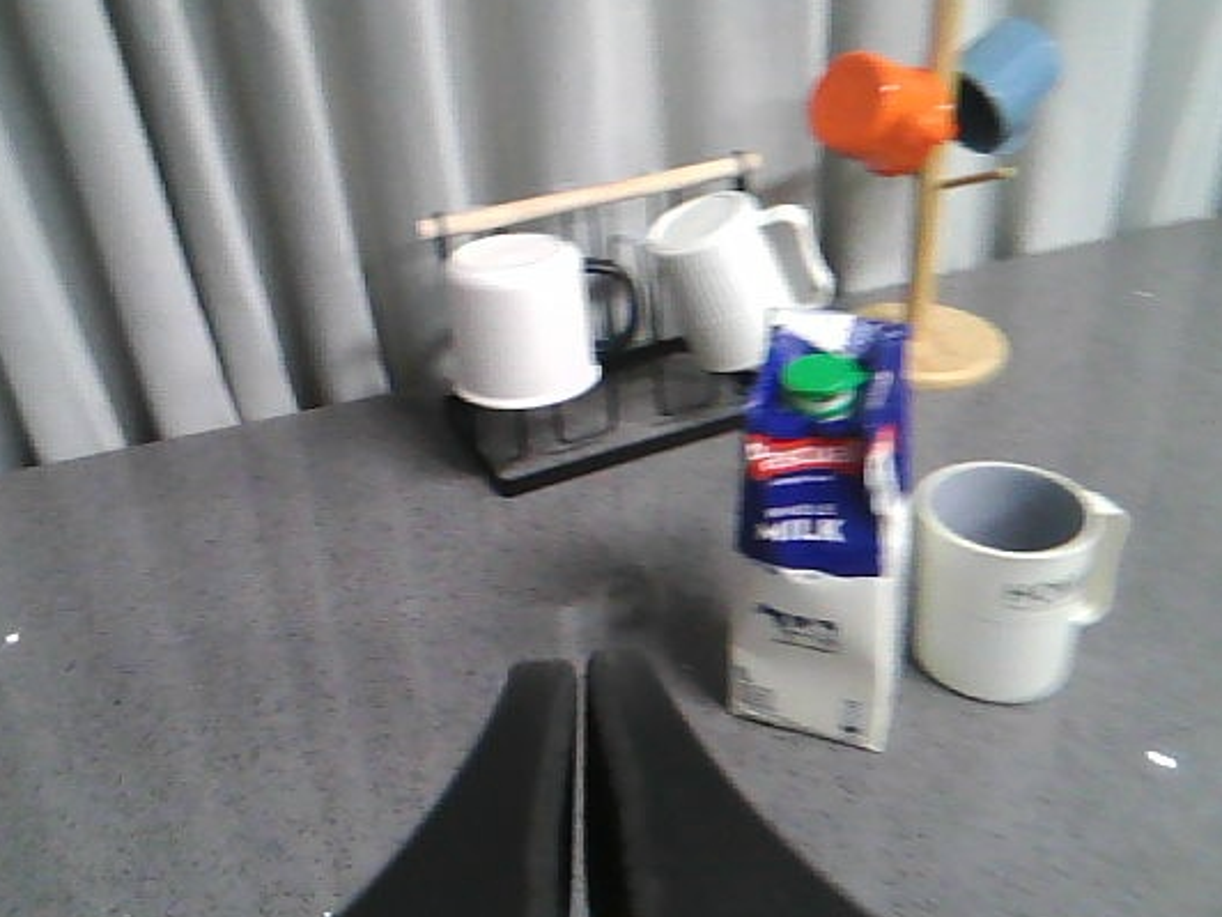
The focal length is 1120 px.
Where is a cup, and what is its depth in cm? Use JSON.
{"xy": [1007, 580], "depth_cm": 53.3}
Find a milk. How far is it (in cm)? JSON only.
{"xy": [821, 550], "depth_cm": 49.8}
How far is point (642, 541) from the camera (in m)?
0.71
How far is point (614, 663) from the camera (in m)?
0.11
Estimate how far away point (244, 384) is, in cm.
85.5
